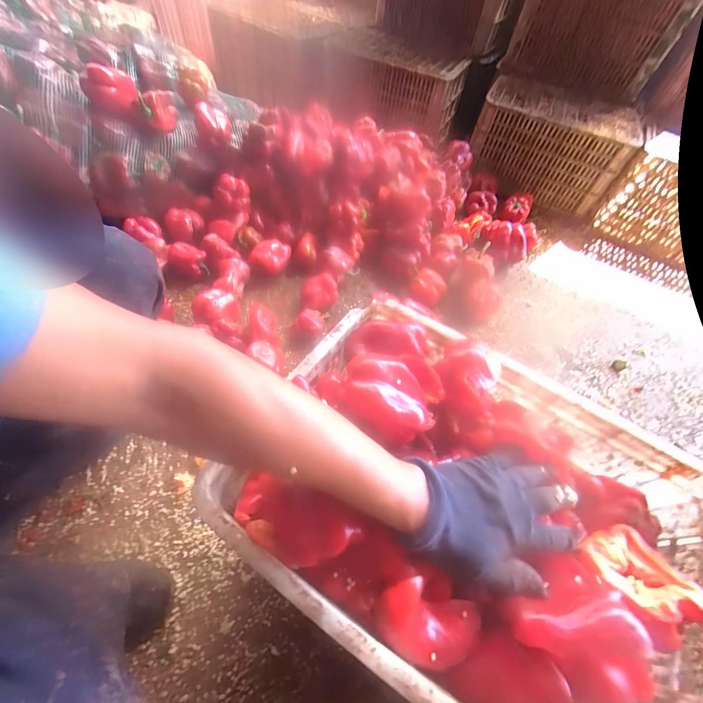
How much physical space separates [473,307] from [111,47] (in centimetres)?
182.9

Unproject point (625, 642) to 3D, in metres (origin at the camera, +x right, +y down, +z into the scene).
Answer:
(0.209, 0.222, 0.248)

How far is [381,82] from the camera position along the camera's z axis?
156.5 cm

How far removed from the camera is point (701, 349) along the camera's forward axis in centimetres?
87.9

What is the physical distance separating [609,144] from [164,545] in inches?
61.54

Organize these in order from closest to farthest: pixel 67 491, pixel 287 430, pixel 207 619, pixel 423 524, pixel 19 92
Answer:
pixel 287 430 → pixel 423 524 → pixel 207 619 → pixel 67 491 → pixel 19 92

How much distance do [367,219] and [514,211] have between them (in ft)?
1.73

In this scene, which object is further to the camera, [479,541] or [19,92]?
[19,92]

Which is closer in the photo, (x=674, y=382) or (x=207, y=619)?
(x=207, y=619)

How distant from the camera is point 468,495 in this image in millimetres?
314

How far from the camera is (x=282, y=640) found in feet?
1.53

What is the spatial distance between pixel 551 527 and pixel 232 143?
4.460 ft

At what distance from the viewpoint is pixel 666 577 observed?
0.34m

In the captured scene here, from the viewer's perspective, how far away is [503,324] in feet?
2.80

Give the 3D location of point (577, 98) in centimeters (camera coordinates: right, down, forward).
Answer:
(88.7, -99.2, 128.0)

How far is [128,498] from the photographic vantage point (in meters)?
0.55

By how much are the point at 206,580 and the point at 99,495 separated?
23.7 cm

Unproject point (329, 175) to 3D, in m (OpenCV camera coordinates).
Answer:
(-0.069, -0.565, 1.051)

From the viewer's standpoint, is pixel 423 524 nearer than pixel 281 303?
Yes

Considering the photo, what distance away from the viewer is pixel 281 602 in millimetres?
489

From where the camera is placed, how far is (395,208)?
1008mm

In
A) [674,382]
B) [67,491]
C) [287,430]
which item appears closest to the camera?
[287,430]

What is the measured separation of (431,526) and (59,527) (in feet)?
1.98
